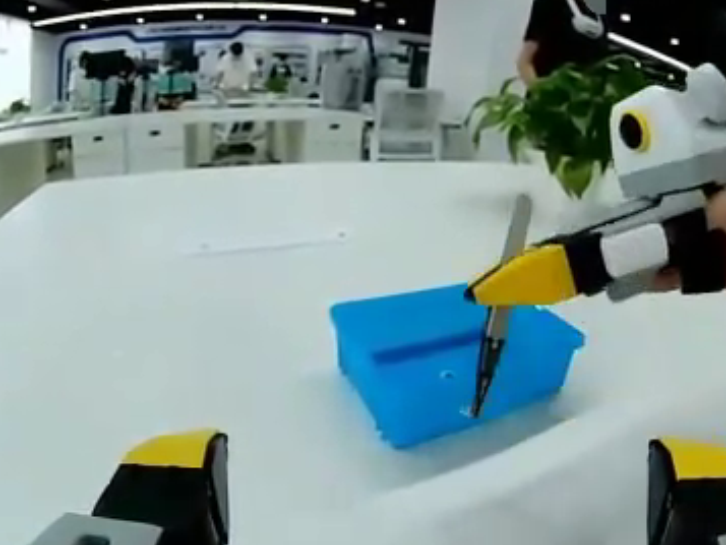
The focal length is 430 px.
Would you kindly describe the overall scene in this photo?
A device with a yellow-tipped end holds a slim, pointed tool over a plastic container on a white table. A leafy green plant stands near the far edge of the table. Behind it is a bright lab or workshop area with counters, a chair and people.
Which is nearer in depth, the surface at 167,90 or the potted plant at 562,120?
the potted plant at 562,120
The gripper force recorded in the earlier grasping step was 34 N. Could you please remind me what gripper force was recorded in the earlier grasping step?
The recorded gripper force was 34 N.
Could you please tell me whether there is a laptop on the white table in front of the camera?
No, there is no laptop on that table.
please estimate depth for the container at 401,397
Round it.
approximately 25 cm
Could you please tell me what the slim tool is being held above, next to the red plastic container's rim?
The container itself, which is blue, not red.
